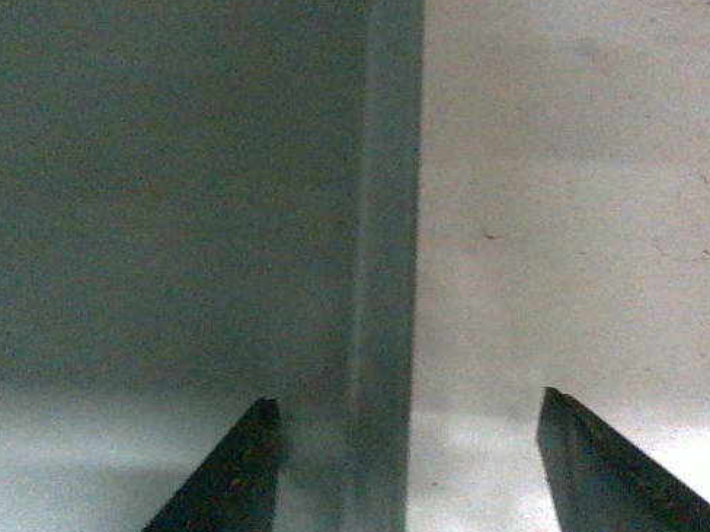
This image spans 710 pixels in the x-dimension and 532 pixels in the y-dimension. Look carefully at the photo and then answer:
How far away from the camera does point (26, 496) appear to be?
10.2cm

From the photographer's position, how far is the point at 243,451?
81mm

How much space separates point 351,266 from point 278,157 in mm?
25

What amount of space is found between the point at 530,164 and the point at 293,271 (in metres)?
0.05

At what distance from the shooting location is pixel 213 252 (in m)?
0.11

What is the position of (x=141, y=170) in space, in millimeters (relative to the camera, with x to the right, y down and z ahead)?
(-40, -18, 110)

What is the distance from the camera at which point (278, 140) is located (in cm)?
11.0

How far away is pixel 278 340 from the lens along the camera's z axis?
0.339ft

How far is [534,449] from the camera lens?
103 millimetres

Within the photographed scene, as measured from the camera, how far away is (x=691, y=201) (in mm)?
113

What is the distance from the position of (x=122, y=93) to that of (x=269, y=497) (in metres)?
0.08

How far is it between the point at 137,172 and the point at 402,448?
0.231ft

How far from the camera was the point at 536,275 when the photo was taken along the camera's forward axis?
0.11 metres

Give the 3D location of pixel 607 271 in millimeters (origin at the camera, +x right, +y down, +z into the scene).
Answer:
(48, 1, 110)

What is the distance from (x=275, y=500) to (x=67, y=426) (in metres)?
0.04

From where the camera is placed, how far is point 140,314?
0.10m

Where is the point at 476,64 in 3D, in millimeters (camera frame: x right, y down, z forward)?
(24, -39, 115)

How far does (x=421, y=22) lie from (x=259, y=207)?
0.05 metres
